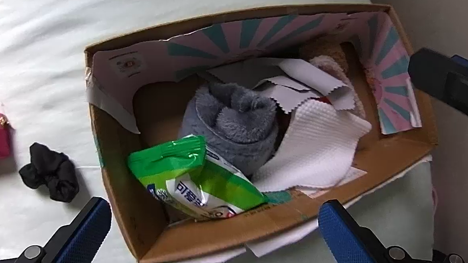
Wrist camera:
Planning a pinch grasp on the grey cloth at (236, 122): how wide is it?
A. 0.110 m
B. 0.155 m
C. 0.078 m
C. 0.078 m
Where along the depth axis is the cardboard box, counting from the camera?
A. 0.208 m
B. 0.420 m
A. 0.208 m
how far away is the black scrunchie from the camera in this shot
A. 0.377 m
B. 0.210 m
B. 0.210 m
